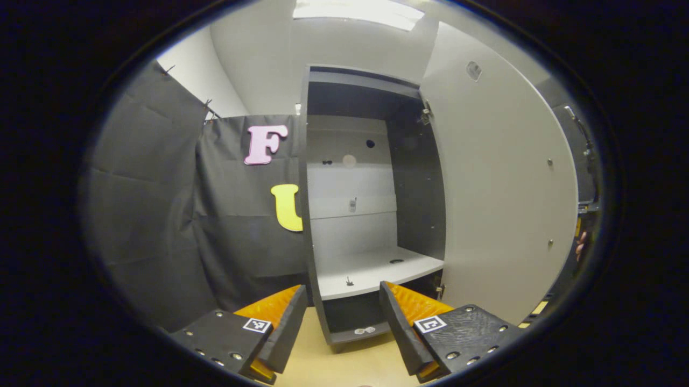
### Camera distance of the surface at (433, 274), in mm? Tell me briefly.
In camera coordinates, the surface at (433, 274) has a depth of 434mm.

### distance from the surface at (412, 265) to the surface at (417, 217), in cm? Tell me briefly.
The distance of the surface at (412, 265) from the surface at (417, 217) is about 18.8cm.

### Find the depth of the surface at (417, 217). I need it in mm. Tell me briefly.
The depth of the surface at (417, 217) is 537mm.

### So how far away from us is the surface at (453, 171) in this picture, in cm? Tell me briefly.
In camera coordinates, the surface at (453, 171) has a depth of 36.7cm.

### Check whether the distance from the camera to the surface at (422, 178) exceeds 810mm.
no

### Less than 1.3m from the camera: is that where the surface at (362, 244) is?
yes

